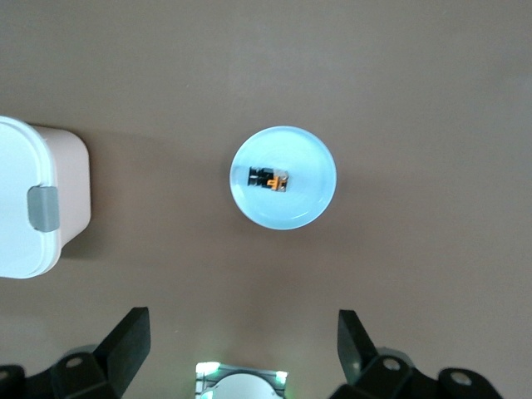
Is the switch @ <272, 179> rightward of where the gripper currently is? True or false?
true

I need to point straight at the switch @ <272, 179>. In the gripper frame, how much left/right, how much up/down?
The in-plane displacement from the gripper axis to the switch @ <272, 179> amounts to 2.2 cm to the right and 5.1 cm up.

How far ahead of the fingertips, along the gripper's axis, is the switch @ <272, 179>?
Only counting the approach direction, the switch @ <272, 179> is forward of the fingertip plane by 39.8 cm.

